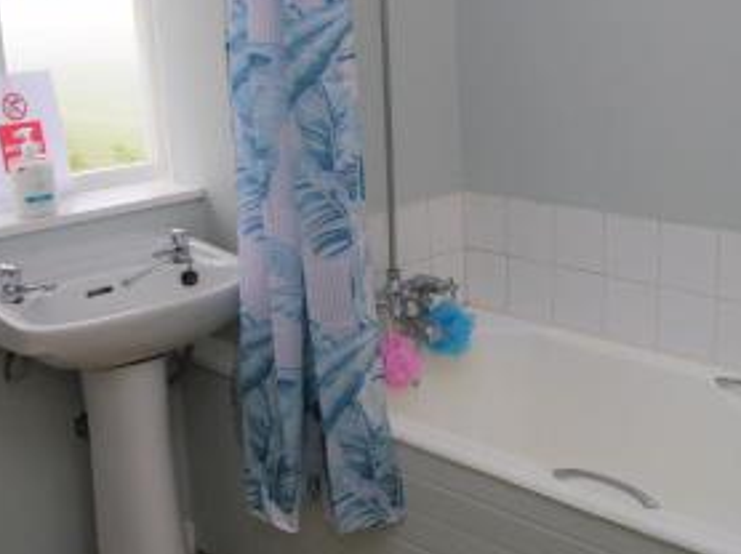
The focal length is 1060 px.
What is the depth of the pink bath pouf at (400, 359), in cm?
265.8
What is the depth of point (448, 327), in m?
2.701
